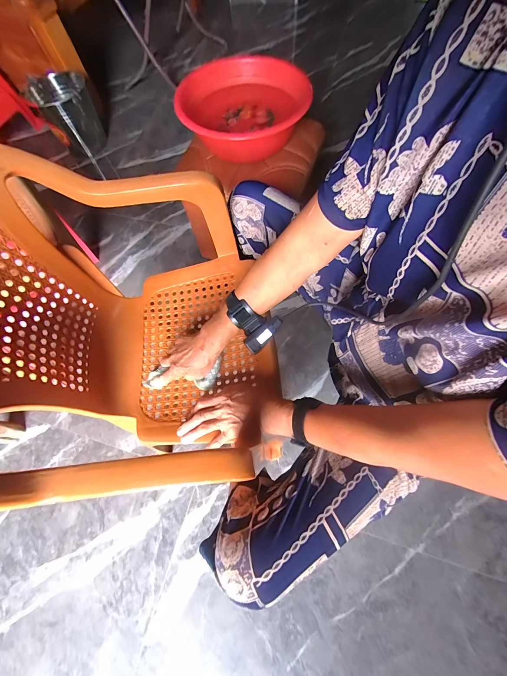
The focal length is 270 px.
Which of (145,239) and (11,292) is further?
(145,239)

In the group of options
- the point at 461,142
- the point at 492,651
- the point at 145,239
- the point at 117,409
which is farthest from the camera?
the point at 145,239

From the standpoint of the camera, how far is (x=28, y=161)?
38.1cm

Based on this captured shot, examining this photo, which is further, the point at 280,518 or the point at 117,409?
the point at 117,409

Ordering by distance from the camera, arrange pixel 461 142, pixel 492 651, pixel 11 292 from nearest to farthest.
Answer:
pixel 461 142 → pixel 11 292 → pixel 492 651

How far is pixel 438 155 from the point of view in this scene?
206 mm

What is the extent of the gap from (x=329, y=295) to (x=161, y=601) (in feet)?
2.560

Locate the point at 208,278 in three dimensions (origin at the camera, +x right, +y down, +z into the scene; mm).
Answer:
(-97, -127, 582)

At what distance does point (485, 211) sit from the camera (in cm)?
18.1

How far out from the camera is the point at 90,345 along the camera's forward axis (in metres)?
0.493

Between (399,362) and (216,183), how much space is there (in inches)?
15.56

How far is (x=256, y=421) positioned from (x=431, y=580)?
613 mm

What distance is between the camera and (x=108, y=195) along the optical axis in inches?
17.25

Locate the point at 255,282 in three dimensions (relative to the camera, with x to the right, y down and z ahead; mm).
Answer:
(3, -81, 395)

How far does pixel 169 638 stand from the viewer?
23.56 inches

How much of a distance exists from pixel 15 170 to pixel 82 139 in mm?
1184

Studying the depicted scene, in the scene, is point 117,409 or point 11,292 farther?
point 117,409

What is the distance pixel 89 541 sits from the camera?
2.233 feet

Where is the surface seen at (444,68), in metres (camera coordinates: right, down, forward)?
(0.133, -0.187, 0.189)

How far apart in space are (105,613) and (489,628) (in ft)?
2.770

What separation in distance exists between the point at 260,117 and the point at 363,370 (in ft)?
2.248

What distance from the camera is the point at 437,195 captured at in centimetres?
21.8

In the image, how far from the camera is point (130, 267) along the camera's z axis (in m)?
1.009
